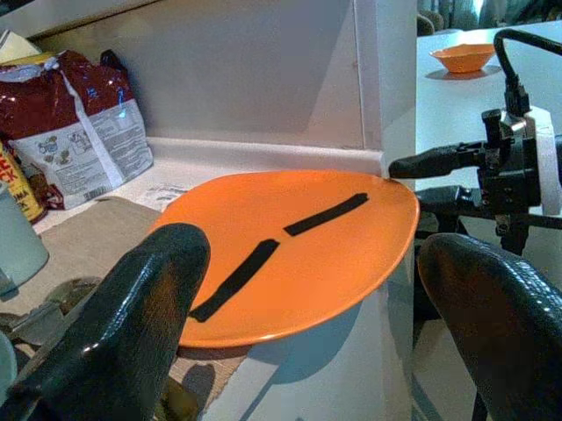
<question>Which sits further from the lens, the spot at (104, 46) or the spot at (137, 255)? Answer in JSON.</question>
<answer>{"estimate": "spot at (104, 46)"}</answer>
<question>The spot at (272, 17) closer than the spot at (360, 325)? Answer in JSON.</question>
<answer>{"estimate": true}</answer>
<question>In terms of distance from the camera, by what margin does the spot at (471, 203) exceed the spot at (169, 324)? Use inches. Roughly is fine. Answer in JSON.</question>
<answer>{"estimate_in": 9}</answer>
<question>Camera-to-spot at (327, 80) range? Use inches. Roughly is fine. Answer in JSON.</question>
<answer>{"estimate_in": 13}</answer>
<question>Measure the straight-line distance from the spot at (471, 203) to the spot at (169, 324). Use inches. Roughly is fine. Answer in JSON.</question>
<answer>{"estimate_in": 11}</answer>
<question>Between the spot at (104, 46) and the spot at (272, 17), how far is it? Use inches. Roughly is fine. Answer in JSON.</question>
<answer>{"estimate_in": 12}</answer>
